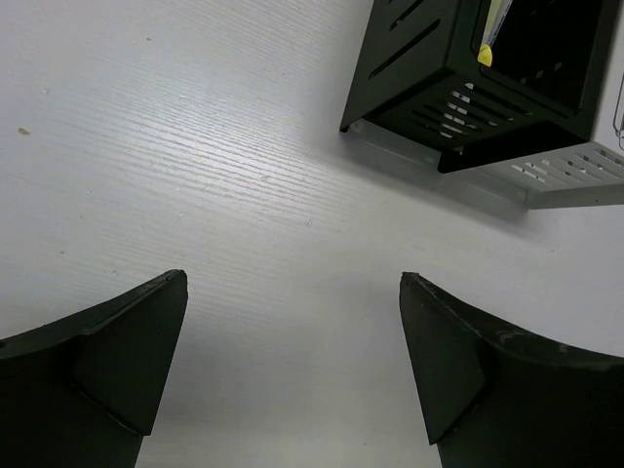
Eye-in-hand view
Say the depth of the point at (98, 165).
25.4 centimeters
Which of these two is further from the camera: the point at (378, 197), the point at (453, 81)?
The point at (378, 197)
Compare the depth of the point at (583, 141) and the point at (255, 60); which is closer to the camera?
The point at (583, 141)
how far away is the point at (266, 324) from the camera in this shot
29.2 centimeters
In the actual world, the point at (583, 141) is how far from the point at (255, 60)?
22.5 centimeters
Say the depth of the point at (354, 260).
31.6 centimeters
